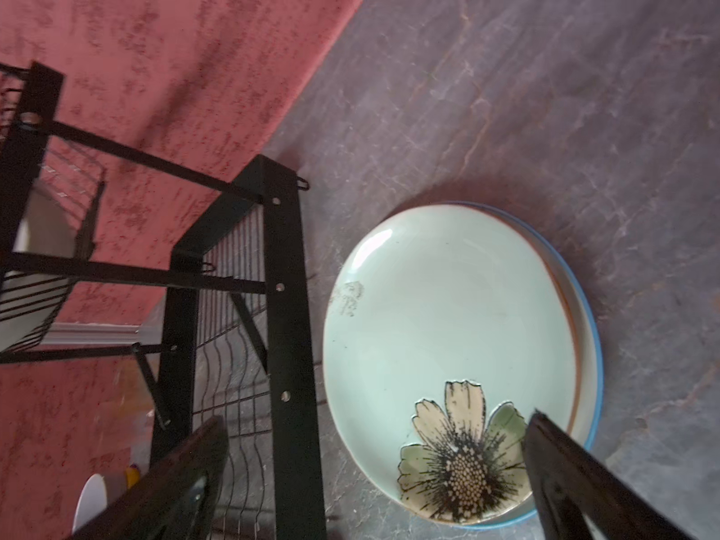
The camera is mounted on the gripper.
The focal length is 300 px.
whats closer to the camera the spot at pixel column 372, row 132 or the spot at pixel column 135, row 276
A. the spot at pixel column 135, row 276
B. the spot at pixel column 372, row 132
A.
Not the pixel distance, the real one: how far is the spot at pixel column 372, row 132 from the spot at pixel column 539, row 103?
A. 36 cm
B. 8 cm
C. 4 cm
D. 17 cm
D.
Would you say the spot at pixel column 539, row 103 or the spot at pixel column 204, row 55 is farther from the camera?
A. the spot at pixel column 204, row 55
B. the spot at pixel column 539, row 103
A.
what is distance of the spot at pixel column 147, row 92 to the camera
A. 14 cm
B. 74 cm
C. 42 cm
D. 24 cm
C.
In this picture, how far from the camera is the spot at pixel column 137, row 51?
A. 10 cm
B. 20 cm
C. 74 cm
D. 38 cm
D.
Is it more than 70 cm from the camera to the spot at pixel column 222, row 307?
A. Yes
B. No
B.
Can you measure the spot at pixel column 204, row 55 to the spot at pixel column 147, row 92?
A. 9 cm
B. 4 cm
A.
